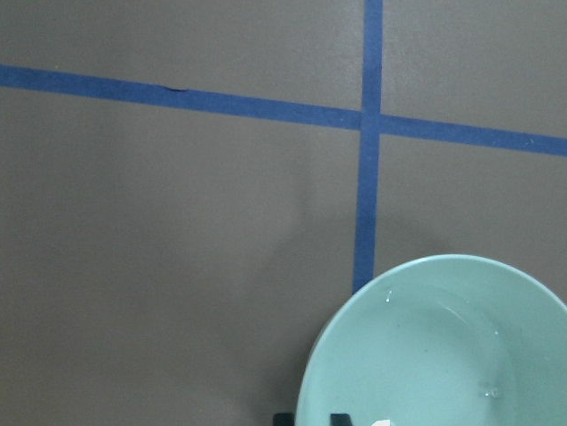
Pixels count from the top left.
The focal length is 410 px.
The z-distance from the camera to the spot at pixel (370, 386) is 187 mm.
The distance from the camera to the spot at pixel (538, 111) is 217 mm.
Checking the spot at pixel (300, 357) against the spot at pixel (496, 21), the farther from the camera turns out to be the spot at pixel (496, 21).
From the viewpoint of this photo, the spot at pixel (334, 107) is 201 mm away.
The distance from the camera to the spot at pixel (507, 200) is 208 mm.
